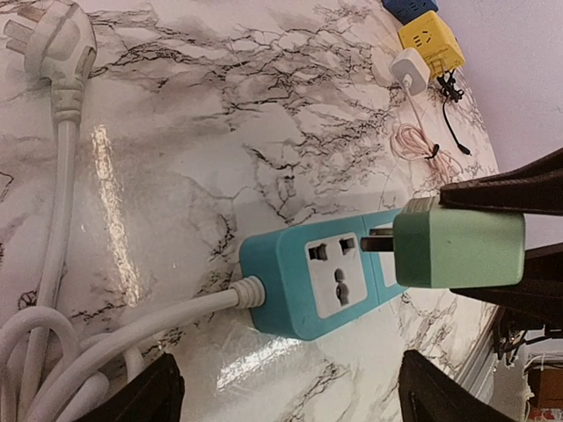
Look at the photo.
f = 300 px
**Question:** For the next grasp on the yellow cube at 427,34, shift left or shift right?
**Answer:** right

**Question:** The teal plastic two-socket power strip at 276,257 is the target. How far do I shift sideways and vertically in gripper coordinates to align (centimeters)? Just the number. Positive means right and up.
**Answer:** (-0.5, 2.5)

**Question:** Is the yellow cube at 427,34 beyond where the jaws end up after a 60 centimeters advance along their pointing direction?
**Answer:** nope

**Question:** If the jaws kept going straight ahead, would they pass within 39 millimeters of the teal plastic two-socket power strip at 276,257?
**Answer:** yep

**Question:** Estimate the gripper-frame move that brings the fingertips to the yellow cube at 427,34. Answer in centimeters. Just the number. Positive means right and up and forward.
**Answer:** (16.7, 16.8, 28.9)

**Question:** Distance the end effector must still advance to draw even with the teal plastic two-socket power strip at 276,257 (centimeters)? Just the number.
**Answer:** 3.5

